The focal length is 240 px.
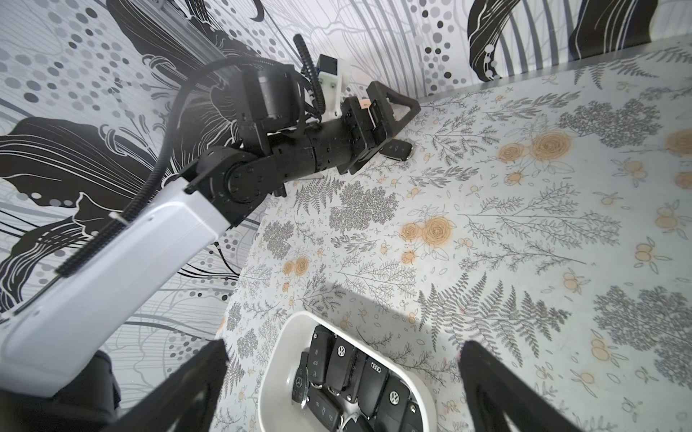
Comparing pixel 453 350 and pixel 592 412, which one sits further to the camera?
pixel 453 350

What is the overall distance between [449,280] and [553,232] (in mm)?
127

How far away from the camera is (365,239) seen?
0.438 meters

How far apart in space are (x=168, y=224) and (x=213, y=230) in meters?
0.038

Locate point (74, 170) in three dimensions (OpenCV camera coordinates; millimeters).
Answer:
(-501, -81, 453)

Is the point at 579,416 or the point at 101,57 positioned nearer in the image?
the point at 579,416

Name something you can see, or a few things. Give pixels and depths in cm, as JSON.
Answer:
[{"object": "box", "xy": [277, 359], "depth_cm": 39.3}, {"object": "key", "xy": [397, 149], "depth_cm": 44.6}]

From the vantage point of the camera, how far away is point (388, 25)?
409 mm

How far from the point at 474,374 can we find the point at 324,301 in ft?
1.239

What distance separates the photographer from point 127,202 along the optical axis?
0.513m

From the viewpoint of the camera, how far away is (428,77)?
462 millimetres

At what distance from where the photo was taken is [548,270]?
0.883ft

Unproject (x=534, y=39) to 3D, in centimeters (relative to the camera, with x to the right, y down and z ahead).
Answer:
(27.7, -23.8, 34.8)

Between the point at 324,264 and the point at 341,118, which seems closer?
the point at 341,118

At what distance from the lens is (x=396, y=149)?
0.446 meters

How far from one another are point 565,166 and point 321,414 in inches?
17.62

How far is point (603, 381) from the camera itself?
0.218 metres

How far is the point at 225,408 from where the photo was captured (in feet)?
1.632
